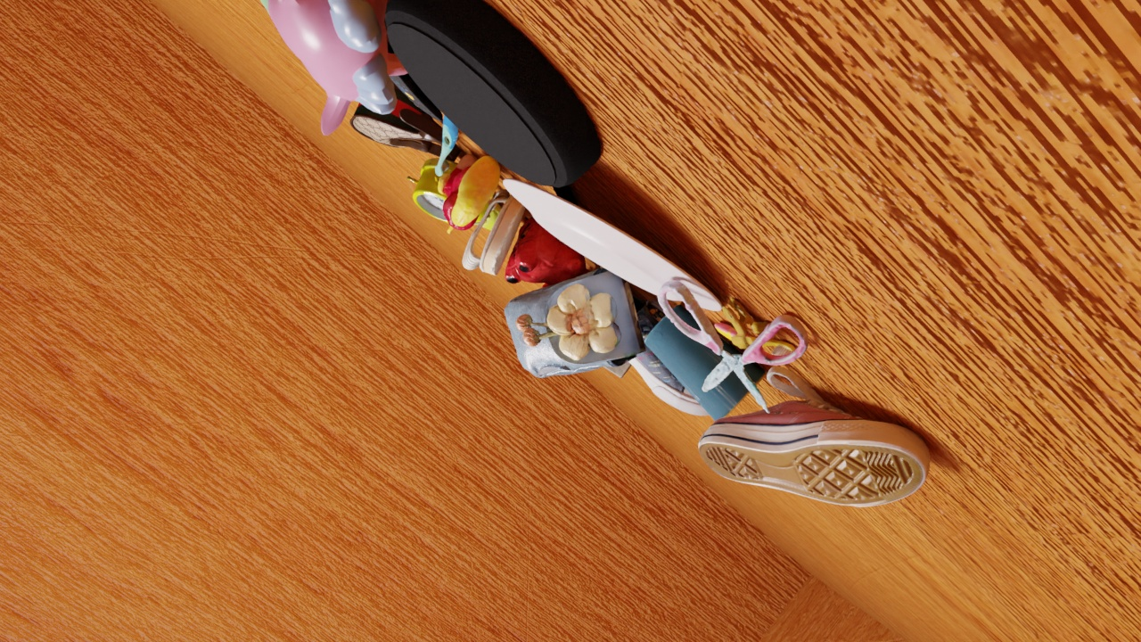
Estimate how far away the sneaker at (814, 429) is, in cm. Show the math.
Edges: (729, 416), (897, 501)
Actual size across the line of sight ~ 18.0 cm
Size in the image = sqrt((897 - 729)**2 + (501 - 416)**2) = 188 px
Focal length ~ 820 px
Depth = focal length * actual size / size in the image = 820 * 18.0 / 188 = 78.5 cm
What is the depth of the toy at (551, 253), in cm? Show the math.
Edges: (505, 268), (589, 269)
Actual size across the line of sight ~ 10.8 cm
Size in the image = sqrt((589 - 505)**2 + (269 - 268)**2) = 84 px
Depth = focal length * actual size / size in the image = 820 * 10.8 / 84 = 105.4 cm
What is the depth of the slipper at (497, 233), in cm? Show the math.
Edges: (511, 195), (479, 269)
Actual size across the line of sight ~ 10.3 cm
Size in the image = sqrt((511 - 479)**2 + (269 - 195)**2) = 81 px
Depth = focal length * actual size / size in the image = 820 * 10.3 / 81 = 104.3 cm
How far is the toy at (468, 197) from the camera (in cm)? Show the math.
Edges: (486, 155), (455, 229)
Actual size across the line of sight ~ 9.6 cm
Size in the image = sqrt((486 - 455)**2 + (229 - 155)**2) = 80 px
Depth = focal length * actual size / size in the image = 820 * 9.6 / 80 = 98.4 cm
